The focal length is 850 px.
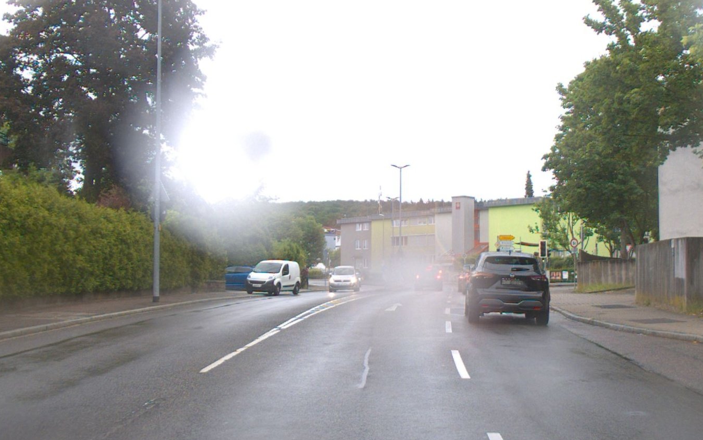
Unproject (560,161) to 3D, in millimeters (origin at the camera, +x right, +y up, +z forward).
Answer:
(13581, 3592, 54619)

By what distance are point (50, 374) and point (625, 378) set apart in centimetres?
712

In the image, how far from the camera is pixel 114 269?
28.7 metres

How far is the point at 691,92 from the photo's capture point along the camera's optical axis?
23.9 meters

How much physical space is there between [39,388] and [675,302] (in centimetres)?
1706

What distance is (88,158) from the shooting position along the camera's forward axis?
111 feet

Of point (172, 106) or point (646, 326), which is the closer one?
point (646, 326)

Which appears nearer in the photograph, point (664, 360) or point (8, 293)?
point (664, 360)

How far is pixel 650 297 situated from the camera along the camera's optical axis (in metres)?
24.5

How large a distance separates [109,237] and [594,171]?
29110 mm

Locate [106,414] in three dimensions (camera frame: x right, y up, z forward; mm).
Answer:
(-2308, -1745, 7989)

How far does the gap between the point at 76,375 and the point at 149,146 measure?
77.9 feet

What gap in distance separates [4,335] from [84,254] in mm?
10070

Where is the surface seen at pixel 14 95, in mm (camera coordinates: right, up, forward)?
(-13864, 4867, 35430)

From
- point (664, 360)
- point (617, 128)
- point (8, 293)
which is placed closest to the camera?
point (664, 360)

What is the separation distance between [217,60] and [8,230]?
17.1 metres

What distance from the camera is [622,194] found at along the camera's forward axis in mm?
46059

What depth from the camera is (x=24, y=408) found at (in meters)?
8.46

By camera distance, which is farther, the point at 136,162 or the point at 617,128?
the point at 136,162

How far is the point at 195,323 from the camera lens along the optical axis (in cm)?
1920

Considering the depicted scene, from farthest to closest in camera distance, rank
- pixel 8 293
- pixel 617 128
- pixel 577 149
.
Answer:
pixel 577 149 → pixel 617 128 → pixel 8 293

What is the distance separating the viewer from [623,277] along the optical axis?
37.7m

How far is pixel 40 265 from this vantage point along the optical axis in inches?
917
